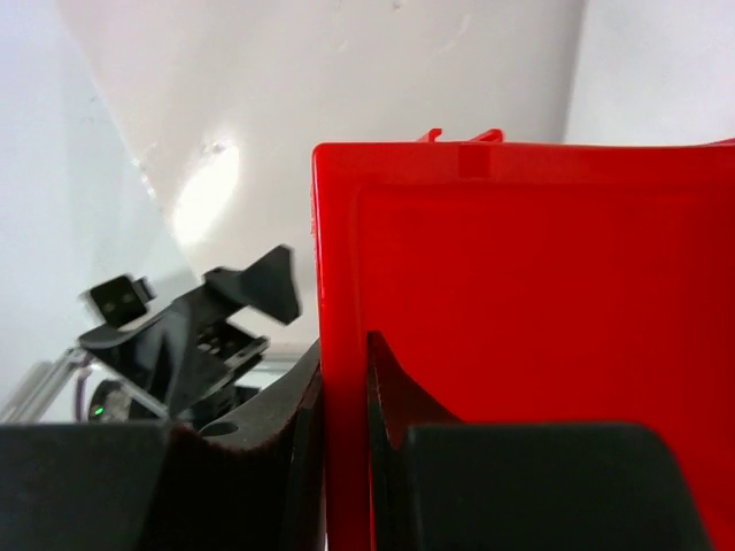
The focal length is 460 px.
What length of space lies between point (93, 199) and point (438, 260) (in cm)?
70.0

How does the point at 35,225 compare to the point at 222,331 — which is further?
the point at 35,225

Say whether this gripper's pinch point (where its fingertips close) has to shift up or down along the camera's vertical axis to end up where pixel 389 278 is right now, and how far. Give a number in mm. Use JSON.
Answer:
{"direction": "up", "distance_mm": 19}

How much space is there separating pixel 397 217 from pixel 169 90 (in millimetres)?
514

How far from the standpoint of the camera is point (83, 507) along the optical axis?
31mm

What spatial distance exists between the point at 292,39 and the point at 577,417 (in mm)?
485

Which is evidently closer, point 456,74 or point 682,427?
point 682,427

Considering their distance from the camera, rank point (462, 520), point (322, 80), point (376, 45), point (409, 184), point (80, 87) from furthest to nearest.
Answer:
point (80, 87) → point (322, 80) → point (376, 45) → point (409, 184) → point (462, 520)

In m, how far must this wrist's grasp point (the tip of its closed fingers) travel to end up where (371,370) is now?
0.044

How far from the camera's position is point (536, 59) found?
1.567ft

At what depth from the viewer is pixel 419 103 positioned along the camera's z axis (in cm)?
53.1

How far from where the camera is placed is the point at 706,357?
0.580ft

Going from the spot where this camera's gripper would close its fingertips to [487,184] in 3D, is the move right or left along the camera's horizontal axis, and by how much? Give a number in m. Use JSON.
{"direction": "right", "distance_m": 0.034}

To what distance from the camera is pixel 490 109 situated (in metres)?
0.523

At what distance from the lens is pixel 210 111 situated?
1.865 feet

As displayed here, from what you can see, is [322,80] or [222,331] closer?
[222,331]

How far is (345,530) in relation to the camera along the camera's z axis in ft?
0.330

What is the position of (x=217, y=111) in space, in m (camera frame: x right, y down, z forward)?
(-0.191, -0.210, 0.568)

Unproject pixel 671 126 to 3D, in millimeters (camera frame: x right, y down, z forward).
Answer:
(168, -85, 251)

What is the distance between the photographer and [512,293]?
0.562 ft

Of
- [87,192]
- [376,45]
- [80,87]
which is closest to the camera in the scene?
[376,45]

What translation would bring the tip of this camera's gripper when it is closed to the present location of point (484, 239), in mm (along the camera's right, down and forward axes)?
(47, -34, 17)

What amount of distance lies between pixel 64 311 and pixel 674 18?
999 millimetres

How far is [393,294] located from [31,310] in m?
0.983

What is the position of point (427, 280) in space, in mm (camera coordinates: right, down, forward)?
(21, 1, 167)

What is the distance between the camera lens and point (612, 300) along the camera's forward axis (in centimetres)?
17.7
